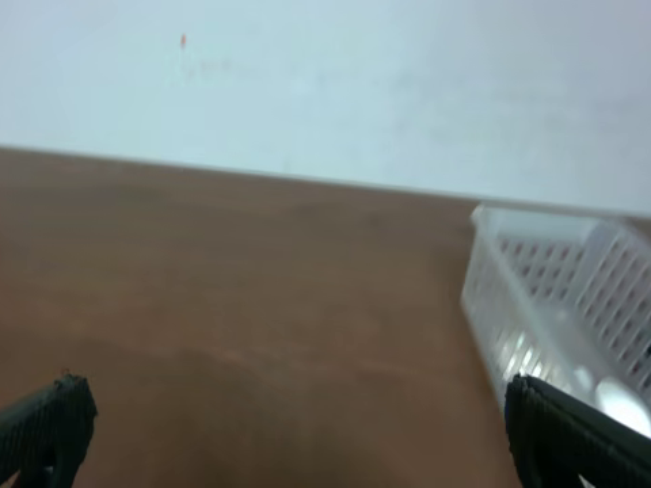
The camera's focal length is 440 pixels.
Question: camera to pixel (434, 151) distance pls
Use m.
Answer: Roughly 0.599m

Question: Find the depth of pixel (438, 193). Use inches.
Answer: Roughly 24.9in

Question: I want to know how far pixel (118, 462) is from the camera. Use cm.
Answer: Roughly 24.7cm

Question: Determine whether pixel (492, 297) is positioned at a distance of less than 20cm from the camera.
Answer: Nope

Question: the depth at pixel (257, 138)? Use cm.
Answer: Roughly 60.2cm

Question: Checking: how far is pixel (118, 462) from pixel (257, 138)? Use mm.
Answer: Roughly 448mm

